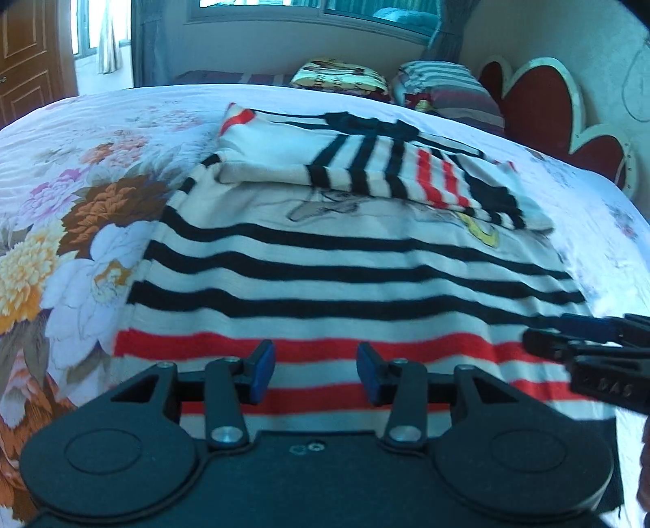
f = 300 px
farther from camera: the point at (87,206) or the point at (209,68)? the point at (209,68)
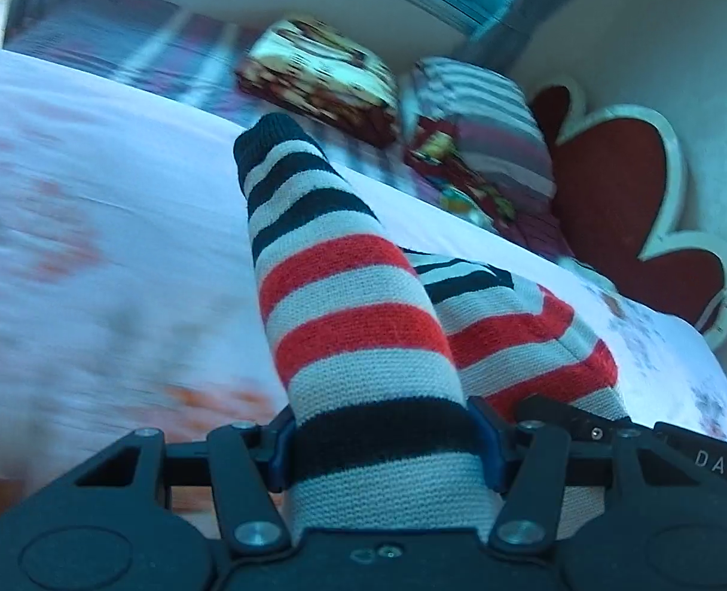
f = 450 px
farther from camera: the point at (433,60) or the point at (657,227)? the point at (433,60)
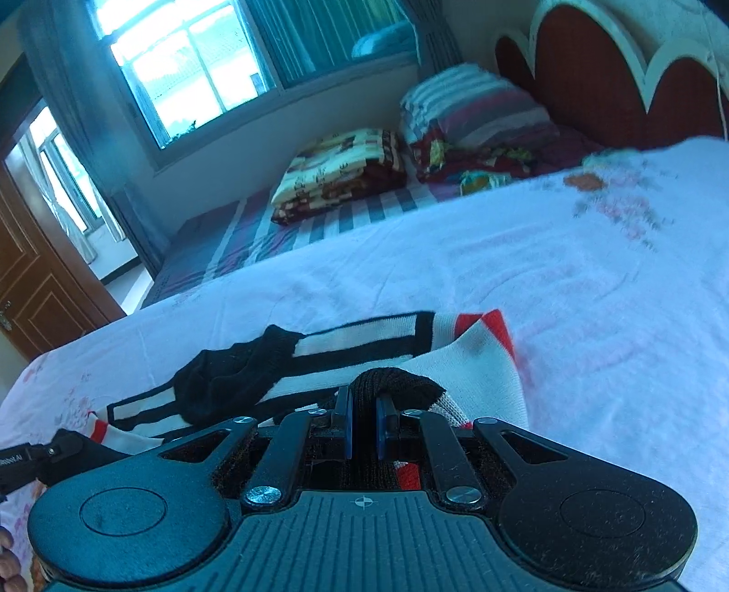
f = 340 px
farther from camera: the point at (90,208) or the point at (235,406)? the point at (90,208)
